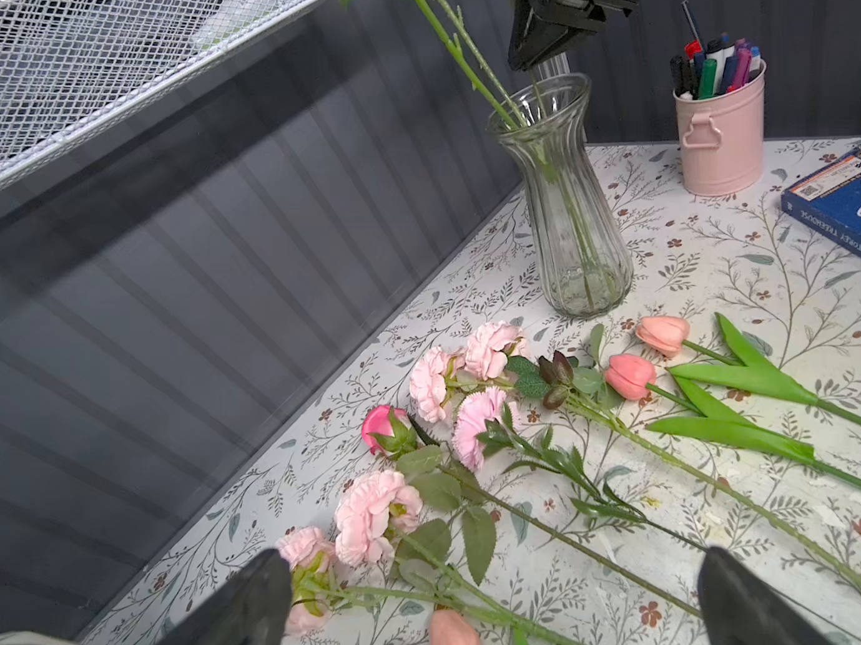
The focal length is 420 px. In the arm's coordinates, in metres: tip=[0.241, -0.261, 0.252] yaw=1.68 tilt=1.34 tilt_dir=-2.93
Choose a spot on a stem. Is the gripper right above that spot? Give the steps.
Stem: pixel (836, 410)
Going straight down, the gripper lands: below the image
Error right in the image ≈ 0.178 m
Error up in the image ≈ 0.157 m
Image right, in the arm's axes = (cos(yaw), sin(yaw)) = (cos(1.68), sin(1.68)) = (-0.109, 0.994)
Image up, in the arm's axes = (-sin(yaw), cos(yaw)) = (-0.994, -0.109)
Move = error right · image right + error up · image up = 0.178 · (-0.109, 0.994) + 0.157 · (-0.994, -0.109) = (-0.175, 0.160) m
Target = tip + move = (0.241, -0.261) + (-0.175, 0.160) = (0.066, -0.101) m
Distance to move = √((-0.175)² + 0.160²) = 0.237 m
Lined up (within 0.02 m)? 0.237 ≥ 0.02, so no
